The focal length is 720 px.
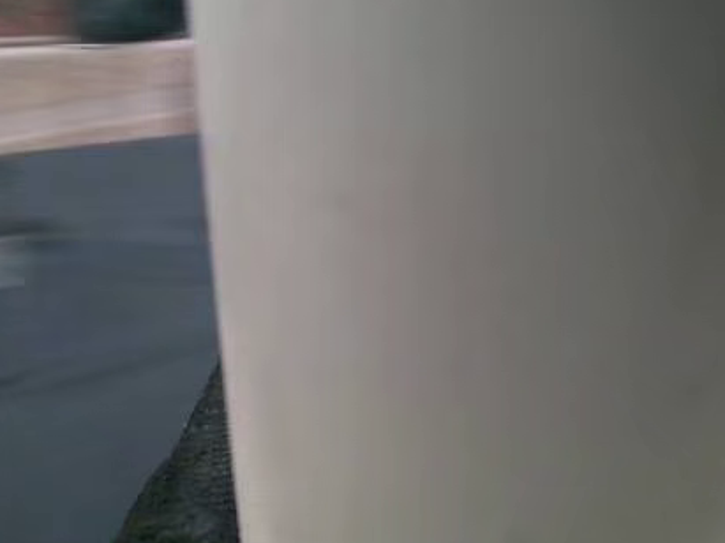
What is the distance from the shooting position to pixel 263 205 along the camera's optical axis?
0.176 feet

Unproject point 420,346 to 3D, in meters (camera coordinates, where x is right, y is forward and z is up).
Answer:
(0.004, 0.051, -0.005)

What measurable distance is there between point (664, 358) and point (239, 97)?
0.118ft

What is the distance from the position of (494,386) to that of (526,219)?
1.2cm

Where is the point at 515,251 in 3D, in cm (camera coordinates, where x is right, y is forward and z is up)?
(1.1, 4.9, 0.1)

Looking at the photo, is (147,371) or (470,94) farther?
(147,371)

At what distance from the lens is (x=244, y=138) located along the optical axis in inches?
2.11

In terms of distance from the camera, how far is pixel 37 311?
30.5 cm

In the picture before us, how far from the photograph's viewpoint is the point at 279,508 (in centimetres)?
6.2

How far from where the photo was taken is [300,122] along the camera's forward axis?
51mm

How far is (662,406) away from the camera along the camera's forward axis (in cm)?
5.0

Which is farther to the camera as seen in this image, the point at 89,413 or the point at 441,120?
the point at 89,413

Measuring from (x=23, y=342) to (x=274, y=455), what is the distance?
261 millimetres

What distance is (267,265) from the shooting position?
5.5 centimetres

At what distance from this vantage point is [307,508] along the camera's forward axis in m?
0.060

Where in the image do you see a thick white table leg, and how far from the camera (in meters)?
(542,309), 0.049 meters
